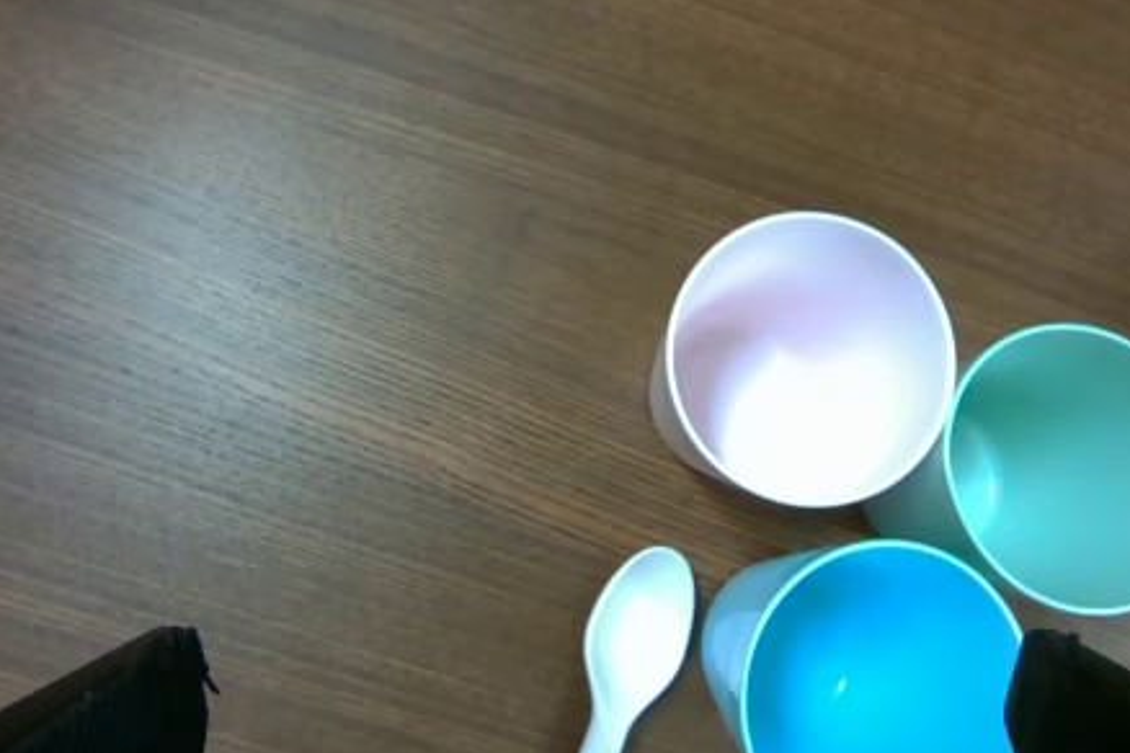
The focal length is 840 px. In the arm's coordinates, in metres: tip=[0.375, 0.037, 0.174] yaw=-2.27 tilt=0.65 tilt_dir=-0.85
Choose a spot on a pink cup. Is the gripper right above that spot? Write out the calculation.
Pink cup: pixel (803, 372)
Spot straight below the gripper: (543, 575)
Gap right in the picture ≈ 0.088 m
Gap up in the picture ≈ 0.068 m
Picture right, in the arm's axes = (cos(yaw), sin(yaw)) = (cos(-2.27), sin(-2.27)) = (-0.644, -0.765)
Picture up, in the arm's axes = (-sin(yaw), cos(yaw)) = (0.765, -0.644)
Move = gap right · picture right + gap up · picture up = 0.088 · (-0.644, -0.765) + 0.068 · (0.765, -0.644) = (-0.005, -0.111) m
Goal = tip + move = (0.375, 0.037) + (-0.005, -0.111) = (0.370, -0.074) m
Distance to move = √((-0.005)² + (-0.111)²) = 0.111 m
Lined up (within 0.02 m)? 0.111 ≥ 0.02, so no
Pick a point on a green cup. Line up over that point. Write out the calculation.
Green cup: pixel (1061, 488)
Spot straight below the gripper: (543, 575)
Gap right in the picture ≈ 0.162 m
Gap up in the picture ≈ 0.028 m
Picture right, in the arm's axes = (cos(yaw), sin(yaw)) = (cos(-2.27), sin(-2.27)) = (-0.644, -0.765)
Picture up, in the arm's axes = (-sin(yaw), cos(yaw)) = (0.765, -0.644)
Move = gap right · picture right + gap up · picture up = 0.162 · (-0.644, -0.765) + 0.028 · (0.765, -0.644) = (-0.083, -0.142) m
Goal = tip + move = (0.375, 0.037) + (-0.083, -0.142) = (0.292, -0.105) m
Distance to move = √((-0.083)² + (-0.142)²) = 0.164 m
Lined up already (within 0.02 m)? 0.164 ≥ 0.02, so no
